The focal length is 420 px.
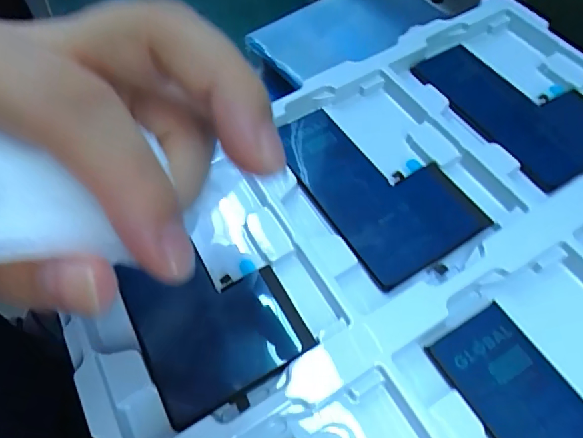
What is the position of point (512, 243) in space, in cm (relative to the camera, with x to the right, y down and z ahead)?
(10.0, 1.1, 19.3)

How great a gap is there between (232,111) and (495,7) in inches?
10.23

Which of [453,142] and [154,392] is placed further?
[453,142]

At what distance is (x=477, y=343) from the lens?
177 mm

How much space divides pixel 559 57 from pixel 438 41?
71mm

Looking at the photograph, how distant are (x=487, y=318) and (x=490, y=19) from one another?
0.654 feet

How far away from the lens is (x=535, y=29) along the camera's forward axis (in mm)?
267

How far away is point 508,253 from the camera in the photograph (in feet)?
0.62

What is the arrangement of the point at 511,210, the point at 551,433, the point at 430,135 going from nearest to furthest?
the point at 551,433
the point at 511,210
the point at 430,135

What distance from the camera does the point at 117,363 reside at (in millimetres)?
178

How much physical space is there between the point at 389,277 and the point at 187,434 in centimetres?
10.5

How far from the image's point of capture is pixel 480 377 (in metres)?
0.17

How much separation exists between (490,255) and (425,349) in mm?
52

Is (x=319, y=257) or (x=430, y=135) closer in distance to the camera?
(x=319, y=257)

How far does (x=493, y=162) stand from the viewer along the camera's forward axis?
219mm

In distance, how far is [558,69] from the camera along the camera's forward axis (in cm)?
25.6

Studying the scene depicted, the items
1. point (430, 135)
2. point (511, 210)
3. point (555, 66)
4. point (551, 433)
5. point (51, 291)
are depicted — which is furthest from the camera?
point (555, 66)

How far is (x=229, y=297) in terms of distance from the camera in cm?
23.0

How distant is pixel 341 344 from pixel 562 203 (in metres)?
0.13

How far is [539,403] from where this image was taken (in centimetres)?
16.7

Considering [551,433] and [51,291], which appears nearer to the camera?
[51,291]

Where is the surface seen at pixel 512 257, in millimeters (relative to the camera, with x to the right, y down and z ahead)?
(98, 17, 189)

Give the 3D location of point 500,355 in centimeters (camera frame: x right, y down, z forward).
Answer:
(8.5, 5.6, 17.5)
